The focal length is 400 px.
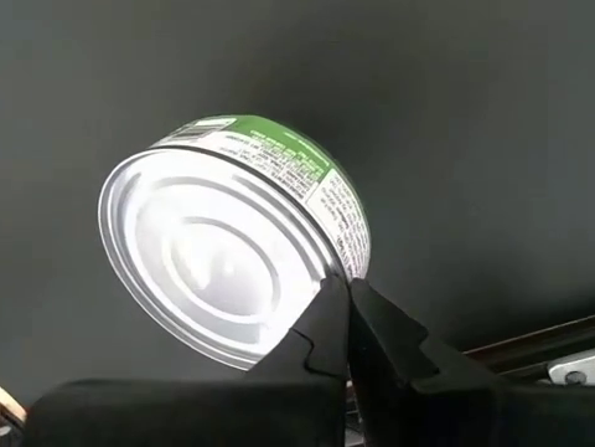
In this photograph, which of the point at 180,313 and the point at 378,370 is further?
the point at 180,313

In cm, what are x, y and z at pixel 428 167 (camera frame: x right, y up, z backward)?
(5.9, 2.5, -17.9)

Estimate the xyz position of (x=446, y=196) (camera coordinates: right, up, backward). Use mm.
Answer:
(69, 12, -184)

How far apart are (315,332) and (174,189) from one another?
62 millimetres

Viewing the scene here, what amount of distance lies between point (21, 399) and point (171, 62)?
0.30 m

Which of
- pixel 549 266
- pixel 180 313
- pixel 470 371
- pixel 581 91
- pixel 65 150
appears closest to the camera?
pixel 470 371

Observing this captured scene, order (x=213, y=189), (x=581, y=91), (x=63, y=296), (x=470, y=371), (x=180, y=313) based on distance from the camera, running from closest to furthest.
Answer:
1. (x=470, y=371)
2. (x=213, y=189)
3. (x=180, y=313)
4. (x=581, y=91)
5. (x=63, y=296)

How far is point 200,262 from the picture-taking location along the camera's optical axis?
0.12m

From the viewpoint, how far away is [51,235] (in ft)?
0.79

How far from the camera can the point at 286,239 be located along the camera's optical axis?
109mm

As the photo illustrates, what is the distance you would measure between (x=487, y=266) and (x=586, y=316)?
59 mm

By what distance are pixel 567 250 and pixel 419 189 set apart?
7.6 cm

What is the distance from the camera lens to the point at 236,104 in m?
0.18

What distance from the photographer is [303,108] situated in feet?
0.58

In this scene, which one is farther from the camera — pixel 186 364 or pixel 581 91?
pixel 186 364

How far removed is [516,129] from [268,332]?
131mm

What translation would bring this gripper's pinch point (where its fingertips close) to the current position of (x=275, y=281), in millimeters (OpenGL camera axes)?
(-21, 3, -8)

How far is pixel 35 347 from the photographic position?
292 mm

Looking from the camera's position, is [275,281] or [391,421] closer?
[391,421]

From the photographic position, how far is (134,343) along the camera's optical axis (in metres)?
0.27

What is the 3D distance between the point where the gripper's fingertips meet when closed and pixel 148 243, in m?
0.07

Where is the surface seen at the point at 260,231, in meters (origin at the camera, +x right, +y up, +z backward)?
(-0.010, -0.002, -0.110)

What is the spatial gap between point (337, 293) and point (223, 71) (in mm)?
125

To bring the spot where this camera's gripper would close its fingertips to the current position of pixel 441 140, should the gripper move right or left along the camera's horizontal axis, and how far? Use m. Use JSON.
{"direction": "right", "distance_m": 0.048}

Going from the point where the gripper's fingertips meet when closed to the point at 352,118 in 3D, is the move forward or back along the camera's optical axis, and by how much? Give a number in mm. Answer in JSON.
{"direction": "forward", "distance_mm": 68}

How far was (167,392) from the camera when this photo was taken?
3.5cm

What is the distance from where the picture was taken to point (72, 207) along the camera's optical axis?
0.23 meters
